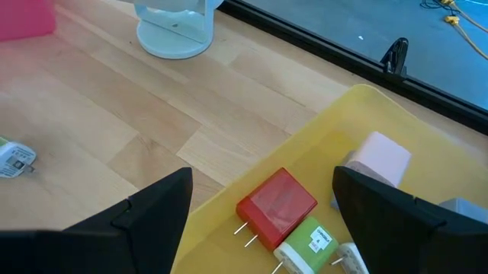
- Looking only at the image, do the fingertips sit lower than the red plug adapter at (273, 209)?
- no
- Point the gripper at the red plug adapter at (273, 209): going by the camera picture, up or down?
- down
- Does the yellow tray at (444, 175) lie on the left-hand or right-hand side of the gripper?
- right
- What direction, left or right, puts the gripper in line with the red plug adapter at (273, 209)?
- right
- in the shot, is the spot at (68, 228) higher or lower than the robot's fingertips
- lower
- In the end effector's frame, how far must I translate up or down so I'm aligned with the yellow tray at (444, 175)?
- down by 8.1 cm
